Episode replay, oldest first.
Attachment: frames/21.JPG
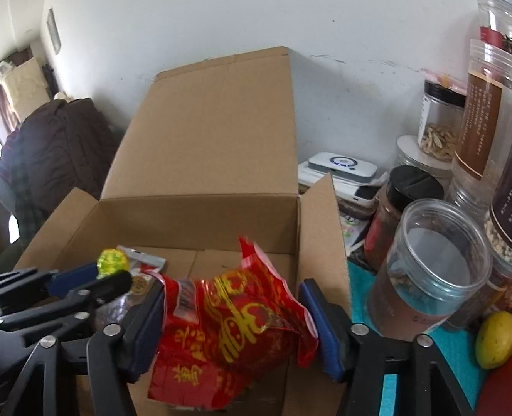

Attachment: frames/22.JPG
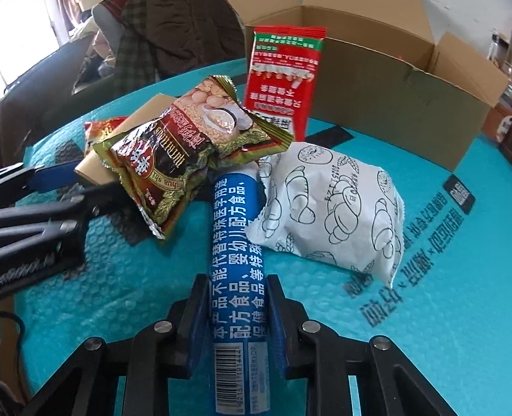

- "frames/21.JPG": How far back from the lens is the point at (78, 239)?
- Around 207 millimeters.
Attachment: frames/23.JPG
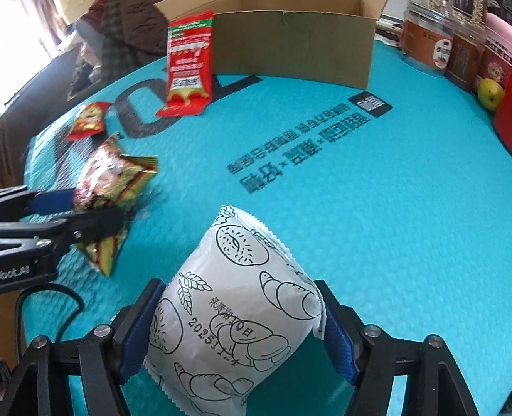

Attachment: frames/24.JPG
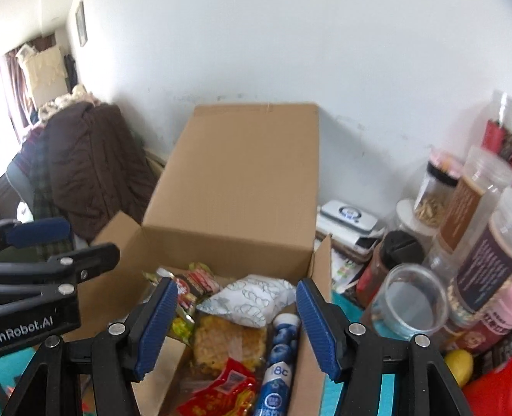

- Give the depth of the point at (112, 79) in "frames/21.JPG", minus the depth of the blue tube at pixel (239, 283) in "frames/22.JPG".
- 617 millimeters.
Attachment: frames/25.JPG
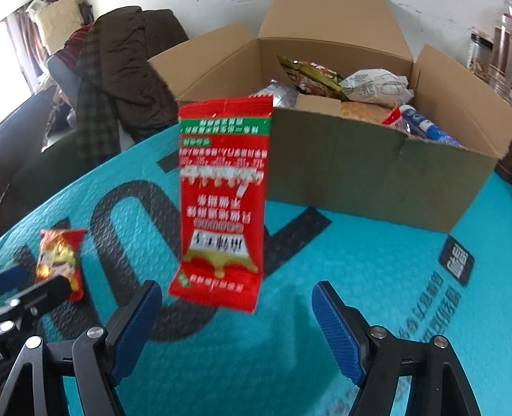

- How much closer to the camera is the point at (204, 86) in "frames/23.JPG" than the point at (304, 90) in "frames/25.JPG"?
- 36 millimeters.
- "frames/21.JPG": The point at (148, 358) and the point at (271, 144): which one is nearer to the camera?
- The point at (148, 358).
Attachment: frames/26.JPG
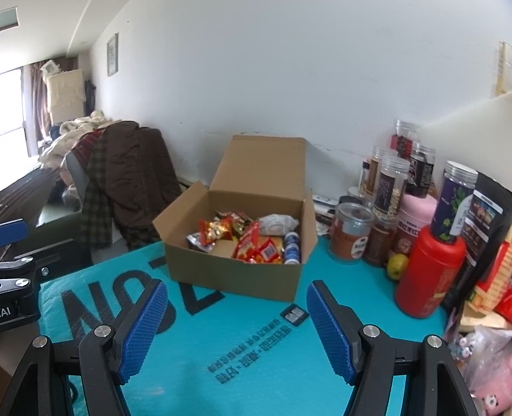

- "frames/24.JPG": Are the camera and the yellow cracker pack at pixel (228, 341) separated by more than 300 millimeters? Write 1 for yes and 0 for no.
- 0
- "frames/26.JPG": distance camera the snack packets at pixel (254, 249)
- Around 414 millimeters.
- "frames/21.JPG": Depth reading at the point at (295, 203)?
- Around 208 millimeters.
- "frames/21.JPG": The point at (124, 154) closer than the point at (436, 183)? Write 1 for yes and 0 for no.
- 0
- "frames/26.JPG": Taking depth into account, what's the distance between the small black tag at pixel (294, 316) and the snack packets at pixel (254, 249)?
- Around 137 millimeters.
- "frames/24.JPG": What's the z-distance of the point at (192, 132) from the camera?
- Around 375 millimeters.
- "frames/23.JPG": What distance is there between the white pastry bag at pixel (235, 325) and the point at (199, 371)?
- Around 22 millimeters.
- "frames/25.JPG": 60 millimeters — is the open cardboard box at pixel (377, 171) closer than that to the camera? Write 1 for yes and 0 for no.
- 0
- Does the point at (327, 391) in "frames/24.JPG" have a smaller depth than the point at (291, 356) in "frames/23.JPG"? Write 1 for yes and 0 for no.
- 0
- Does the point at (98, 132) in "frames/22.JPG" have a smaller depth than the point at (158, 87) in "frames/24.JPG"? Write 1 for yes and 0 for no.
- 1
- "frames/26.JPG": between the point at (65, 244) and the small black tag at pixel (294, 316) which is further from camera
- The small black tag at pixel (294, 316).
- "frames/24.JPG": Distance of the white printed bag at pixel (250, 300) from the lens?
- Around 232 millimeters.
